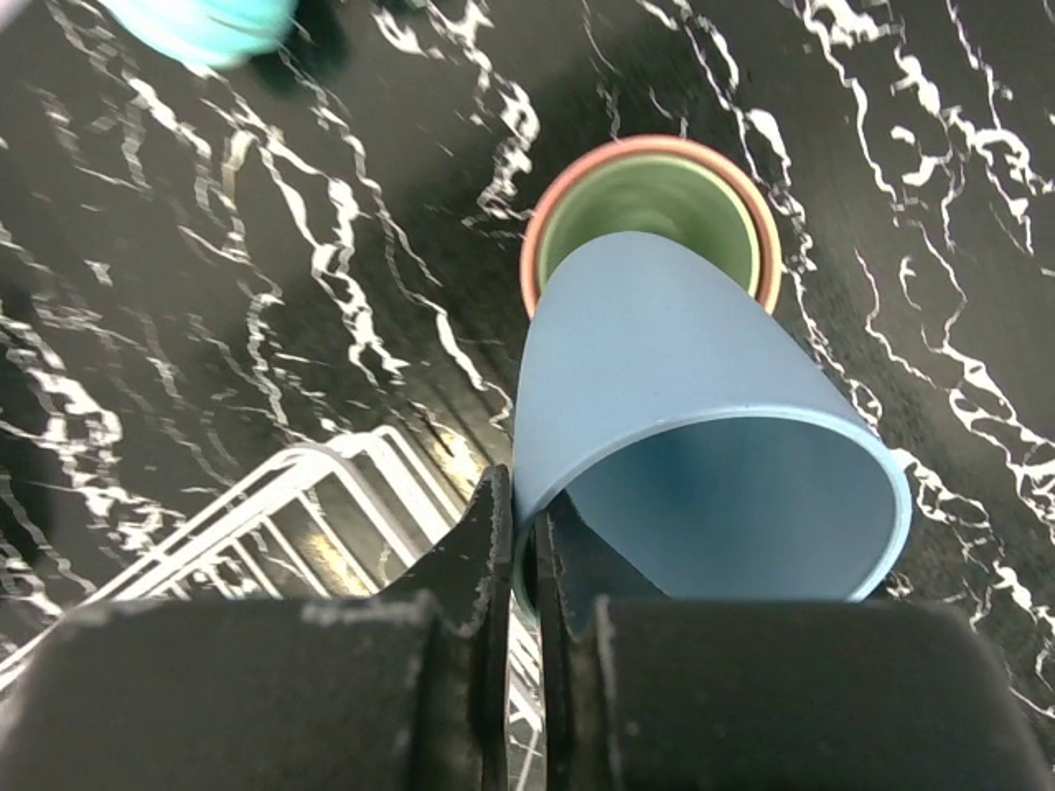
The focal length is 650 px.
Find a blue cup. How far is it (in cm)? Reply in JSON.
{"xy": [698, 440], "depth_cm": 18.5}
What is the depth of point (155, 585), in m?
0.434
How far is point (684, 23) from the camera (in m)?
0.313
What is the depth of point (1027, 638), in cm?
37.1
